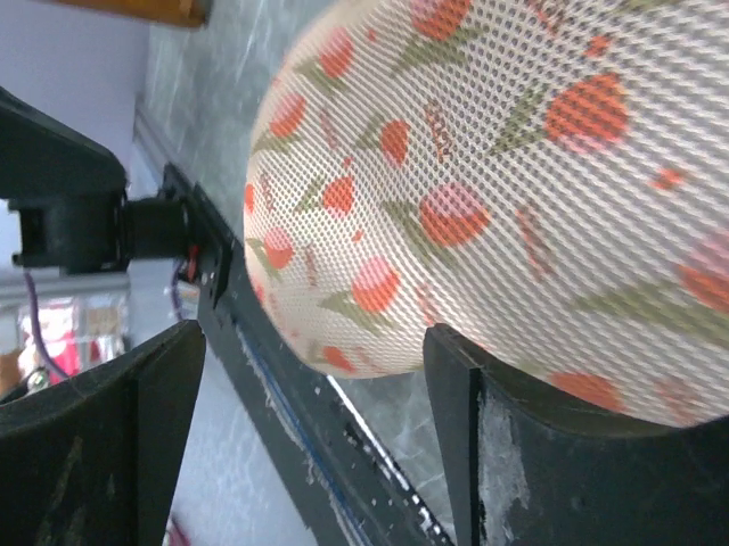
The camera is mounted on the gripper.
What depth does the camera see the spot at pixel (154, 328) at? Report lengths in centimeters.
About 66.9 centimeters.
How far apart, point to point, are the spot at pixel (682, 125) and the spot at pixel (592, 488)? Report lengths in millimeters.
89 millimeters
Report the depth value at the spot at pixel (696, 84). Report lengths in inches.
The camera is 4.2 inches from the spot at pixel (696, 84).
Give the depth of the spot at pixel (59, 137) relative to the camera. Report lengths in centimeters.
Roughly 16.4 centimeters from the viewpoint.
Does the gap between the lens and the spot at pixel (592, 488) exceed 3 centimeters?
yes
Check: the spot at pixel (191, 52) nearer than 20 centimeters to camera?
no
